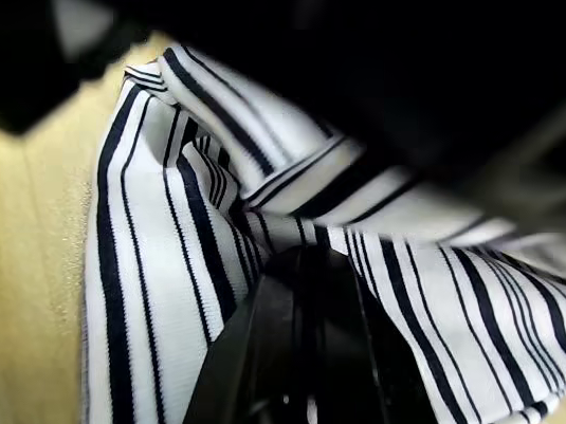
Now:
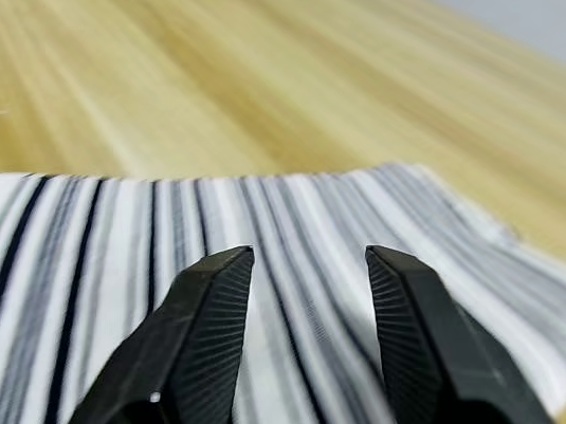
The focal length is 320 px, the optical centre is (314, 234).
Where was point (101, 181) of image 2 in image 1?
moved
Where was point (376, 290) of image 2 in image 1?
on the gripper
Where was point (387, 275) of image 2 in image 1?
on the gripper
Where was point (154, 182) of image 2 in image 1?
moved
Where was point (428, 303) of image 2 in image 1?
on the gripper
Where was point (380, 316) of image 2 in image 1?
on the gripper
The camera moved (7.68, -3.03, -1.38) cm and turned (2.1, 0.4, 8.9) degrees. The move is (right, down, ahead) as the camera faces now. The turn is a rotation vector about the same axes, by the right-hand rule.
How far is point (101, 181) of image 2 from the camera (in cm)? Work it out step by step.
Same point in image 1: it moved, so can't triangulate
Depth by eye ≈ 15.8 cm
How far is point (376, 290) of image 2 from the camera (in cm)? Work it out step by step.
Same point in image 1: it moves with the camera, so can't triangulate
Depth by eye ≈ 9.0 cm
